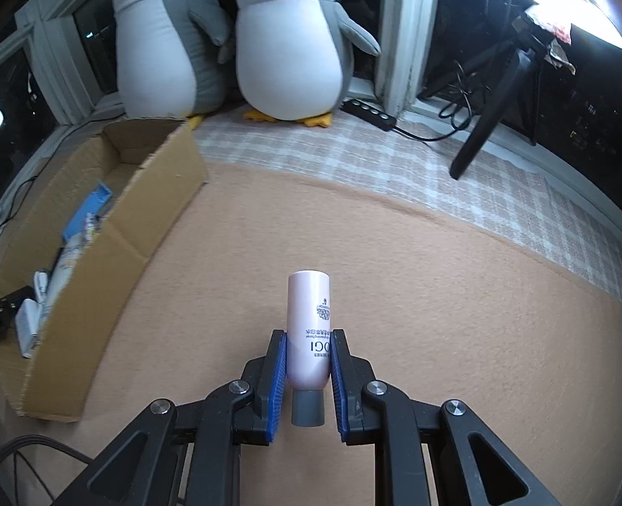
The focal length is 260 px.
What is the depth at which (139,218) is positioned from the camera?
152 mm

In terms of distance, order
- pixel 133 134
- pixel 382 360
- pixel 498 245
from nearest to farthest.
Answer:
pixel 382 360
pixel 498 245
pixel 133 134

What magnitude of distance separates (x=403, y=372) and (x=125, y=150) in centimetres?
35.4

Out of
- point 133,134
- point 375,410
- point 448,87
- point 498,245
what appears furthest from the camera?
point 448,87

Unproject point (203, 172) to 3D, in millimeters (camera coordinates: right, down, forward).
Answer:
(-95, -73, 211)

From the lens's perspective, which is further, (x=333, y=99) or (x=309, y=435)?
(x=333, y=99)

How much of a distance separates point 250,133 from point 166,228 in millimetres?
146

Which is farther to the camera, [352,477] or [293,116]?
[293,116]

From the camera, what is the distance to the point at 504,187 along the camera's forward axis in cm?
22.5

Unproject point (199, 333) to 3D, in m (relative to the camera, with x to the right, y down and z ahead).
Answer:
(-0.072, 0.051, 0.153)

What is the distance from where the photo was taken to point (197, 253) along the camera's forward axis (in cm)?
18.4

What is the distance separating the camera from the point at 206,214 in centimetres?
20.3

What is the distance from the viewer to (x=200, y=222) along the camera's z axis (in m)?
0.199

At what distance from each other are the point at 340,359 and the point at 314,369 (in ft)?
0.054

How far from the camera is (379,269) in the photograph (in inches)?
6.84

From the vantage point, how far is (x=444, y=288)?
6.50 inches

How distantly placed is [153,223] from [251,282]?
89 mm

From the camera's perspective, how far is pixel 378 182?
0.218m

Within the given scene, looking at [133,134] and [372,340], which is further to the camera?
[133,134]

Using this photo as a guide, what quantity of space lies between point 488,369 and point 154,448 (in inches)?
7.33

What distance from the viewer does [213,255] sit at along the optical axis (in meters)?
0.183

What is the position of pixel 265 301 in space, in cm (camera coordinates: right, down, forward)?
(-3.0, 3.1, 16.4)

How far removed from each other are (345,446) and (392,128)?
0.303m
